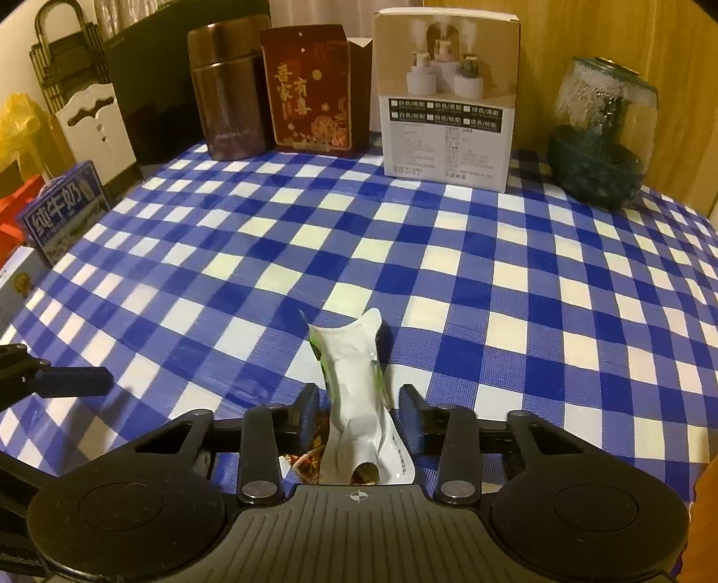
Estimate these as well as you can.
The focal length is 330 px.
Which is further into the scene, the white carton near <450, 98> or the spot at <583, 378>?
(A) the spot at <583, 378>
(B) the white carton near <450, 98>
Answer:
(B) the white carton near <450, 98>
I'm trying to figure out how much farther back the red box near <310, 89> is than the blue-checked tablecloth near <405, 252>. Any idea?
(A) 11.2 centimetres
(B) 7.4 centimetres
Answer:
(B) 7.4 centimetres
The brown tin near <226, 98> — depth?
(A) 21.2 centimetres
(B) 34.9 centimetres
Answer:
(B) 34.9 centimetres
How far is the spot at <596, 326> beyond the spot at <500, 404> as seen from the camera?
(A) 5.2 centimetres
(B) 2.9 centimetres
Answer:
(B) 2.9 centimetres
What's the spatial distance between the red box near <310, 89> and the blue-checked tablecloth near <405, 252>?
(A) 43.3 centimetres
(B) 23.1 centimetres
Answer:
(B) 23.1 centimetres
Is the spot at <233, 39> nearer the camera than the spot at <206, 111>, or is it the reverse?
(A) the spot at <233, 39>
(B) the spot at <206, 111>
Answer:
(A) the spot at <233, 39>
